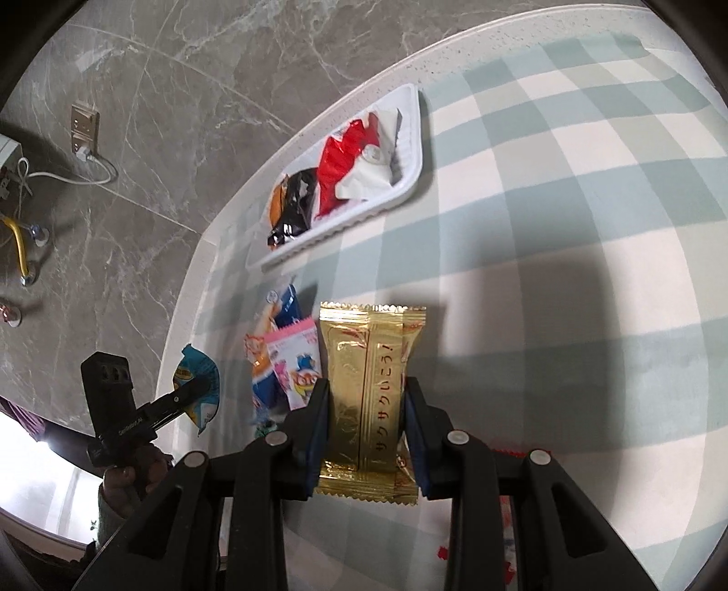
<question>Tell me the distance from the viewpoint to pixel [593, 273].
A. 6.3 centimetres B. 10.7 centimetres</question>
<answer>B. 10.7 centimetres</answer>
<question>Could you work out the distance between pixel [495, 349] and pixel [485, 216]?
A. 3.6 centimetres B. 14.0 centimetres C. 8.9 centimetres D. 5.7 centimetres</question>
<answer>C. 8.9 centimetres</answer>
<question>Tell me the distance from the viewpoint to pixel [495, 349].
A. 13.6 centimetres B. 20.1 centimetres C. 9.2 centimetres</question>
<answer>A. 13.6 centimetres</answer>
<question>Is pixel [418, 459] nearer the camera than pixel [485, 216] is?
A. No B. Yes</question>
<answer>B. Yes</answer>
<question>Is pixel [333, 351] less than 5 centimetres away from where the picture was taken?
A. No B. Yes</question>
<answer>A. No</answer>
